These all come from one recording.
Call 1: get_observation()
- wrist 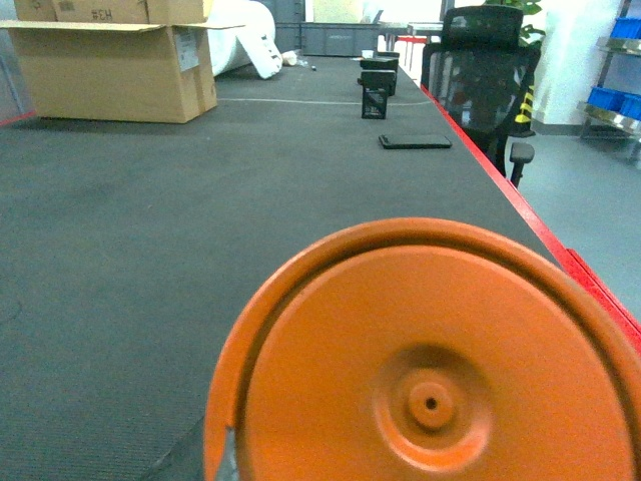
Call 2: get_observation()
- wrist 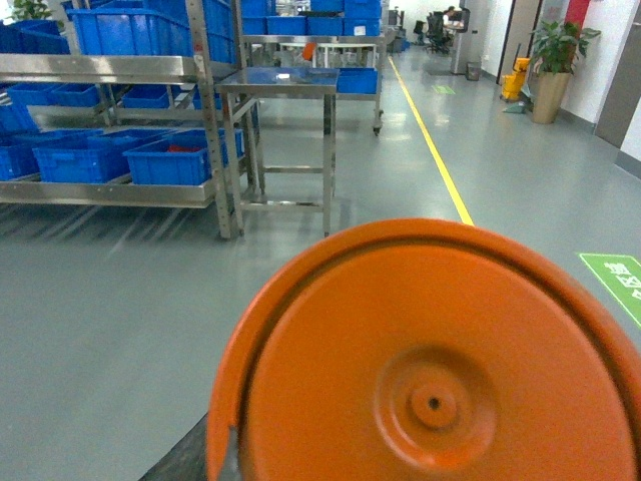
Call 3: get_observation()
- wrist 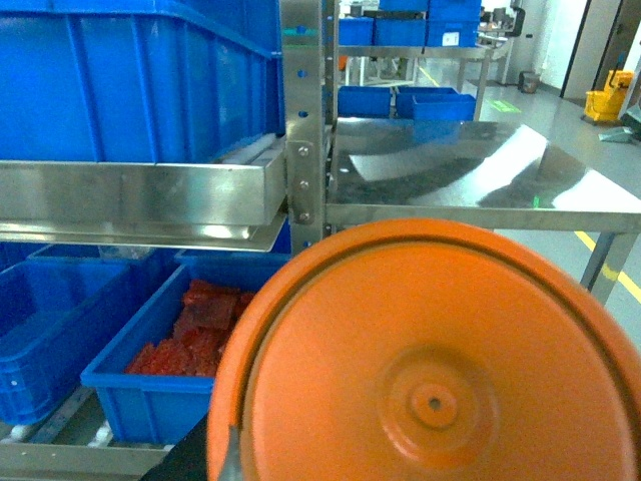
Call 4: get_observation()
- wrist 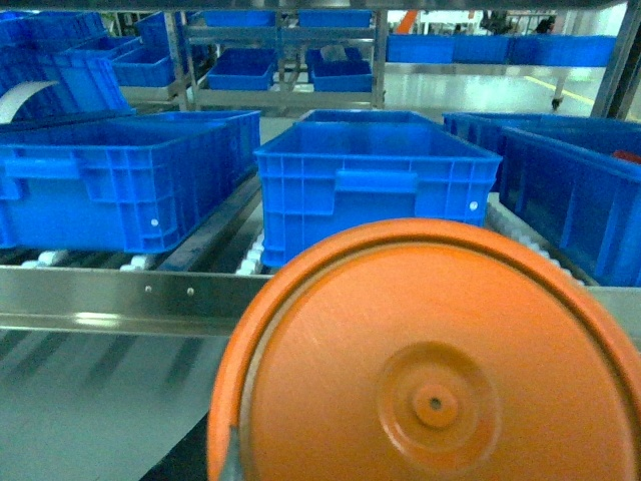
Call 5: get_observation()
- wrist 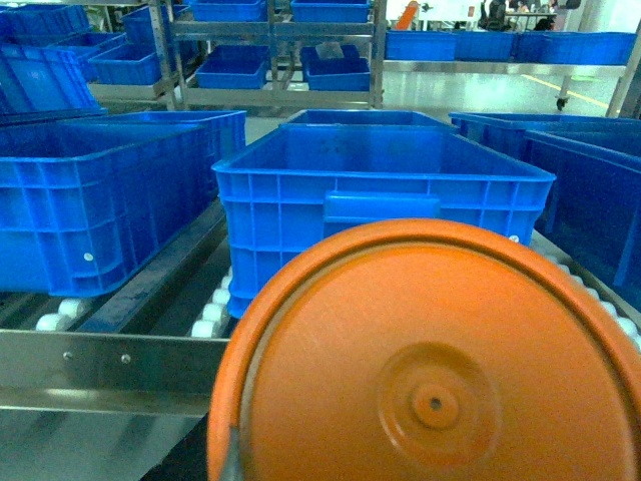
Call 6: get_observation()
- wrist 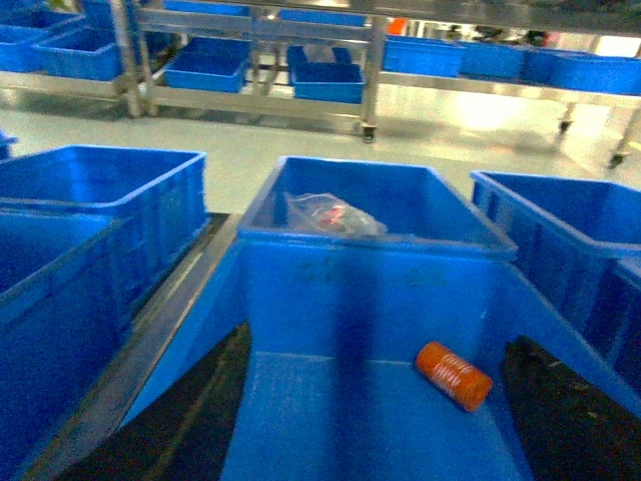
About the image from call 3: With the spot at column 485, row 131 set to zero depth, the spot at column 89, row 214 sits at -64 cm.
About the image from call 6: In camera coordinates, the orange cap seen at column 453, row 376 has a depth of 46 cm.
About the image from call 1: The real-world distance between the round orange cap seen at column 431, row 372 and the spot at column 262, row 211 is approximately 60 cm.
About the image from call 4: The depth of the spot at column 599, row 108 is 114 cm.
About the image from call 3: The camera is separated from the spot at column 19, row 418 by 80 cm.
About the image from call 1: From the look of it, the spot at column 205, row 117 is 123 cm from the camera.
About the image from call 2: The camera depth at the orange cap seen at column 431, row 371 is 10 cm.
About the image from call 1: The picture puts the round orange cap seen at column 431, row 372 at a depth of 10 cm.
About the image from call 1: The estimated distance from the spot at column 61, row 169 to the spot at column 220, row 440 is 94 cm.
